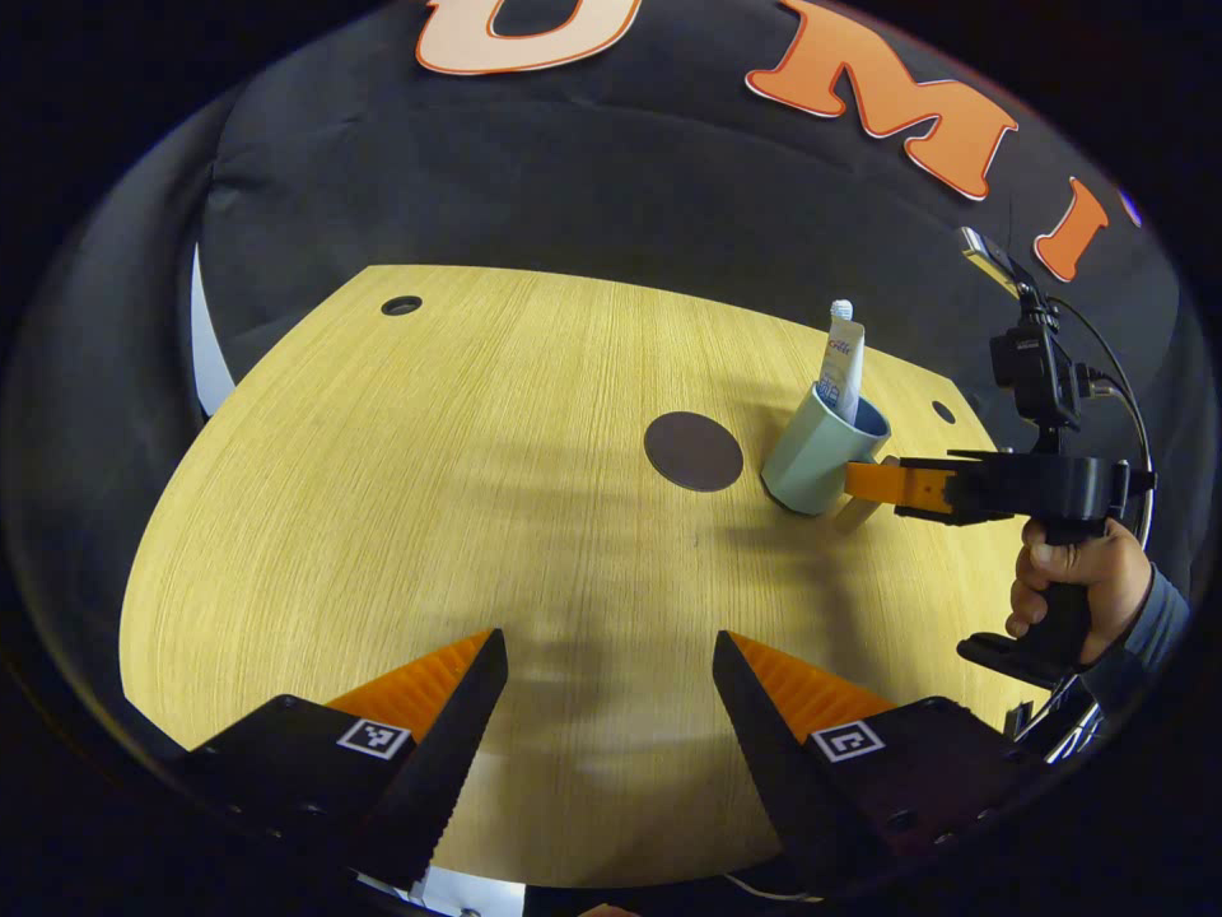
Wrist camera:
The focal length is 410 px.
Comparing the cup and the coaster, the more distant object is the coaster.
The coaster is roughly 9 cm across.
